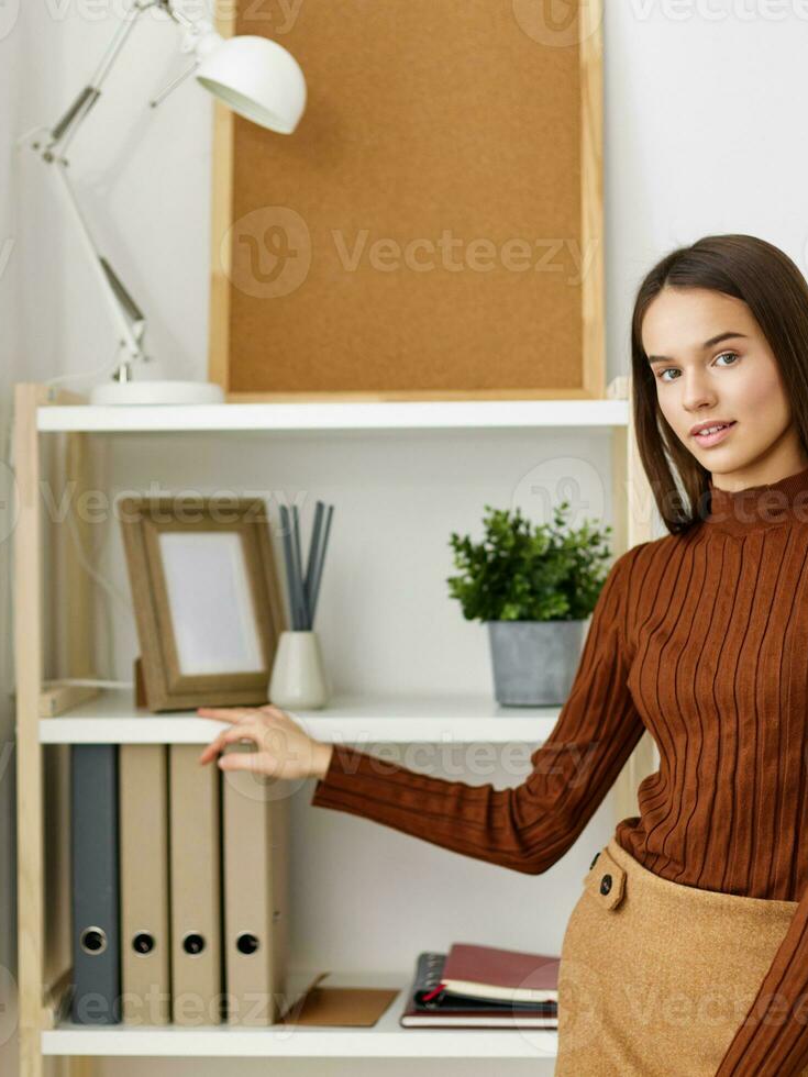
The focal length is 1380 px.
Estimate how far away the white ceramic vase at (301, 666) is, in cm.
163.6
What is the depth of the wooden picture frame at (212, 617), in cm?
165.2
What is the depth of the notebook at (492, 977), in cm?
166.4
